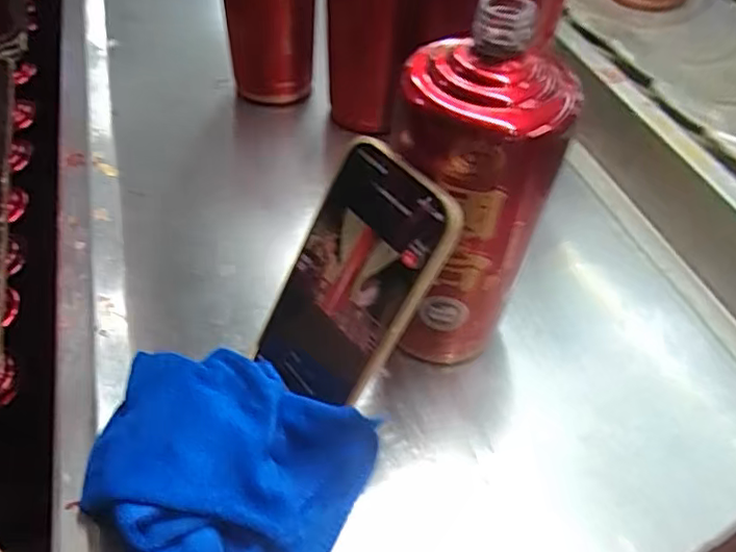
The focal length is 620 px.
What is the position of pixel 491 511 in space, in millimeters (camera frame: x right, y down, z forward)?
(68, 130, 325)

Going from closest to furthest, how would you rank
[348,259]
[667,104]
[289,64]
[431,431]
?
[348,259], [431,431], [667,104], [289,64]

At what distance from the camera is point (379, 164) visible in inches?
11.76

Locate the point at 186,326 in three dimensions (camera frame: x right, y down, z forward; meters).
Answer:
(-0.119, 0.034, 0.402)

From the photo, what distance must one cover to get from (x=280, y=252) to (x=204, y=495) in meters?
0.21

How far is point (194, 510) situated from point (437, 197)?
0.18m

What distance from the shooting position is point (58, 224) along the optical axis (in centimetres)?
44.2

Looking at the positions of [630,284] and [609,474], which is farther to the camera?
[630,284]

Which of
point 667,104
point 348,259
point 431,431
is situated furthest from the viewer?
point 667,104

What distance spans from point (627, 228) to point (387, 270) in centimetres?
26.5

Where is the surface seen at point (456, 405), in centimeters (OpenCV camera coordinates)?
(5.3, 8.0, 36.8)

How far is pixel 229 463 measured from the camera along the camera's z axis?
28.5 centimetres

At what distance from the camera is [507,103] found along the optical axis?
27.1cm

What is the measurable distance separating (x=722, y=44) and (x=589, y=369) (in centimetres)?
38.2

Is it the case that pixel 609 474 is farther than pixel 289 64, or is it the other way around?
pixel 289 64

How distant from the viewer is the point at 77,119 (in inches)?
22.41

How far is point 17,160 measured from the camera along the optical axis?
32.35 inches

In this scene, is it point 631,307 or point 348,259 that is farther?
point 631,307

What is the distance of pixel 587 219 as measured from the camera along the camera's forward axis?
0.47 metres

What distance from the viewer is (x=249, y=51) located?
2.783 feet

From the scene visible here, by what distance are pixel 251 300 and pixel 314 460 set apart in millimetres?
135

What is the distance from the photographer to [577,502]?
32.7 centimetres

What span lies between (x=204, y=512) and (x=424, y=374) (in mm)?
169
